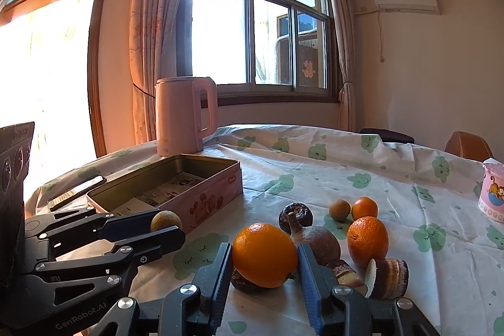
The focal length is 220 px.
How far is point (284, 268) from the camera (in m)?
0.105
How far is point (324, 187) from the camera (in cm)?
32.8
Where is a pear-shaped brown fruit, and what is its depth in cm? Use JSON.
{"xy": [318, 240], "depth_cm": 15.5}
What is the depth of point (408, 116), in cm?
189.5
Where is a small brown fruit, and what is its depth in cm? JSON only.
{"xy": [339, 210], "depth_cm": 24.3}
